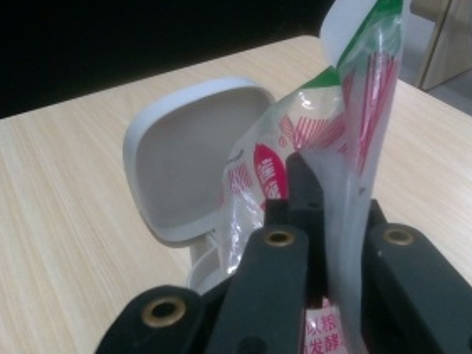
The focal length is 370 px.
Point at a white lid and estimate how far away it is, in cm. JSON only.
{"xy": [183, 131], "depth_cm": 14.9}
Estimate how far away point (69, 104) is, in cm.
43.2
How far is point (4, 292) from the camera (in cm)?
25.9
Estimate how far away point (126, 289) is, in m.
0.267
